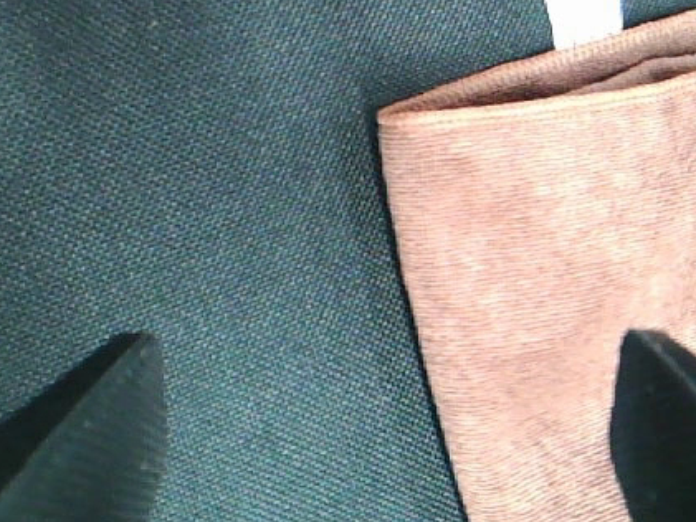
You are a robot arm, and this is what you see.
Operator: Give me the range from the camera to the spot near (640,293). Answer in mm. Number only.
Robot: 254
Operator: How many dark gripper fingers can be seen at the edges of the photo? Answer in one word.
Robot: Two
Operator: How far back from the lens is the spot at (108,498) (mm)? Number only.
Robot: 103
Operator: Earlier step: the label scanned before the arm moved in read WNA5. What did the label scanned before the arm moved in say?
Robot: It read WNA5.
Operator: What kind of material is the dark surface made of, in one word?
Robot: Fabric
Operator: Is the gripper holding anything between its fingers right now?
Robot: No, the fingers are apart and nothing is gripped between them.
Operator: From where this photo was taken, how far away is the spot at (247,33) (mm)? Number only.
Robot: 217
